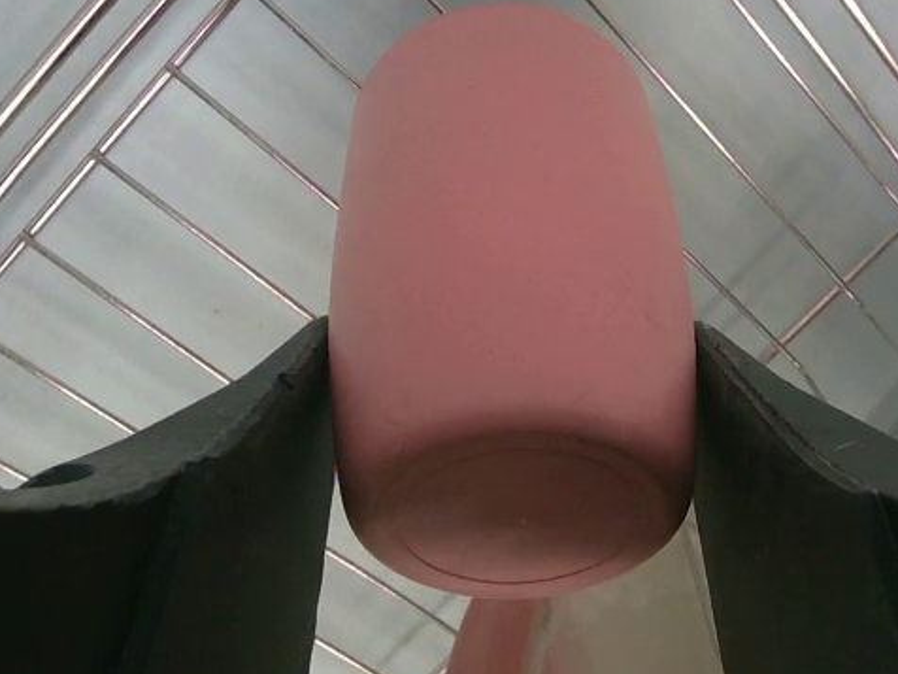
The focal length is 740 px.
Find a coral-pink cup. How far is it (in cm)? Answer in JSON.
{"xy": [514, 204], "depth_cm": 11.7}
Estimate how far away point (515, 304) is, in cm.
10.8
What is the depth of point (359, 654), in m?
0.288
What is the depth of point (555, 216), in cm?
11.7
